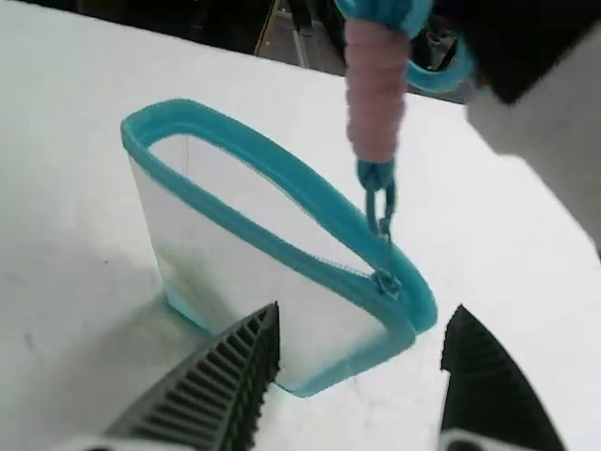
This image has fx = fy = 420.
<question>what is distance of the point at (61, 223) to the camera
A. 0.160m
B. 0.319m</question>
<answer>B</answer>
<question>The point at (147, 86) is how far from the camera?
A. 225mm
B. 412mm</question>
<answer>B</answer>
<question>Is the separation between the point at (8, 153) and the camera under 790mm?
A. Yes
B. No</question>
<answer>A</answer>
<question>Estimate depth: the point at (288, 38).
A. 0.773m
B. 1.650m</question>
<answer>B</answer>
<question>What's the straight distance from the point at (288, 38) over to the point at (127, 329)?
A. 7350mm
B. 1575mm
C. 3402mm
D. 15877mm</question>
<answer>B</answer>
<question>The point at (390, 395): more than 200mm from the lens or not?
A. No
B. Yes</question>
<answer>B</answer>
